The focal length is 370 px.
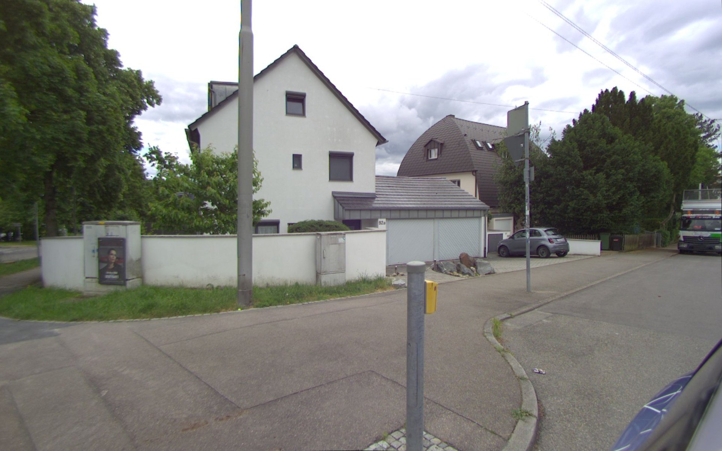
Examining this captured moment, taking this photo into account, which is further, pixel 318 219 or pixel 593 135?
pixel 593 135

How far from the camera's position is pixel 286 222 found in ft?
53.7

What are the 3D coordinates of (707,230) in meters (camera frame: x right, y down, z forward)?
(21.82, 0.54, 23.19)

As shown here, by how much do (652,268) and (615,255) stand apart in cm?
513

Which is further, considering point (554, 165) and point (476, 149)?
point (476, 149)

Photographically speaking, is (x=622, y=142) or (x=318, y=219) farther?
(x=622, y=142)

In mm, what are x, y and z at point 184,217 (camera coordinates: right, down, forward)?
(-4520, -89, 9806)

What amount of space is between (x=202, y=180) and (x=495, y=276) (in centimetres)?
820

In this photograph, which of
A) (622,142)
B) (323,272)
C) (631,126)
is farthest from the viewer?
(631,126)

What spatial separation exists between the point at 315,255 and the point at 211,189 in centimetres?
317

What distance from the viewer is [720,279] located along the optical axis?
11.2m

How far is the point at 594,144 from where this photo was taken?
74.3ft

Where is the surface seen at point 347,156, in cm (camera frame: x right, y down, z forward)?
(-40, -288, 1737)

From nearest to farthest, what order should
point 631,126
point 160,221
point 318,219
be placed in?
1. point 160,221
2. point 318,219
3. point 631,126

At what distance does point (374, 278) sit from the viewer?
8.98 metres

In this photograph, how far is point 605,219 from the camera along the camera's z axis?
71.7 ft

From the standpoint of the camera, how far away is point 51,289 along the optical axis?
25.1 ft

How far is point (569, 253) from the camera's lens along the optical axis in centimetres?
1945

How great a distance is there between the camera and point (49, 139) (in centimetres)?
1022

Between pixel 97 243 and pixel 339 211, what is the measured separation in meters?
10.2

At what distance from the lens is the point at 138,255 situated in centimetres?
752

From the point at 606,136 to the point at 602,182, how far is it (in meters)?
3.13

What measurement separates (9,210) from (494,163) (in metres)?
62.7
